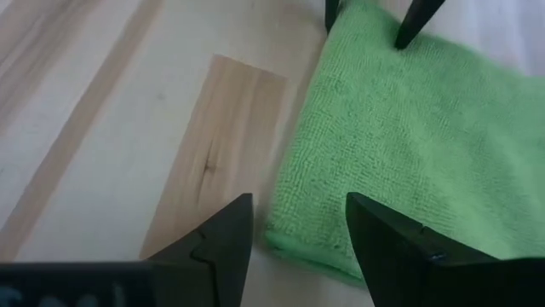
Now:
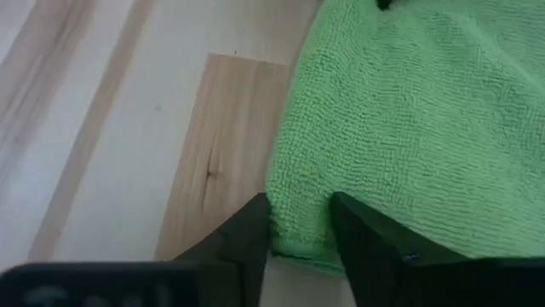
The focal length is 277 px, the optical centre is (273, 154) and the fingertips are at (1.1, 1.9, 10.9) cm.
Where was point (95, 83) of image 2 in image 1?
[97, 64]
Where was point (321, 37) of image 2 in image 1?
[336, 65]
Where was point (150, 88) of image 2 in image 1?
[155, 77]
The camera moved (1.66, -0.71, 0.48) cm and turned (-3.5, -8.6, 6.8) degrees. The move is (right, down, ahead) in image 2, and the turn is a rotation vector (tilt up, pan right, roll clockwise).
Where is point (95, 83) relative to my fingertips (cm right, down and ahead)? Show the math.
In image 1: (97, 64)
Lens distortion: small
With the camera's turn undone = (97, 64) rotated by (3.5, 8.6, -6.8) degrees = (139, 71)
Parallax in x = 139 - 95 = 44 px
Pixels from centre = 139 - 273 = -134 px
Depth = (focal length * move right - pixels from centre * move ahead) / parallax = (277 * 1.66 - (-134) * 0.48) / 44 = (459.82 - (-64.32)) / 44 = 524.14 / 44 = 11.9 cm
Right of the camera = (x - centre x) * depth / focal length = (95 - 273) * 11.9 / 277 = -7.6 cm
Down from the camera = (y - centre y) * depth / focal length = (83 - 154) * 11.9 / 277 = -3.1 cm
Offset = (right, down, depth) - fingertips = (-7.6, -3.1, 11.9) - (1.1, 1.9, 10.9) = (-8.7, -5.0, 1.0) cm
Between the fingers? no
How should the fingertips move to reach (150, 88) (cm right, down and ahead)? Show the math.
In image 1: (155, 77)
Lens distortion: small
With the camera's turn undone = (155, 77) rotated by (3.5, 8.6, -6.8) degrees = (191, 75)
Parallax in x = 191 - 150 = 41 px
Pixels from centre = 191 - 273 = -82 px
Depth = (focal length * move right - pixels from centre * move ahead) / parallax = (277 * 1.66 - (-82) * 0.48) / 41 = (459.82 - (-39.36)) / 41 = 499.18 / 41 = 12.2 cm
Right of the camera = (x - centre x) * depth / focal length = (150 - 273) * 12.2 / 277 = -5.4 cm
Down from the camera = (y - centre y) * depth / focal length = (88 - 154) * 12.2 / 277 = -2.9 cm
Offset = (right, down, depth) - fingertips = (-5.4, -2.9, 12.2) - (1.1, 1.9, 10.9) = (-6.5, -4.8, 1.3) cm
Between the fingers? no
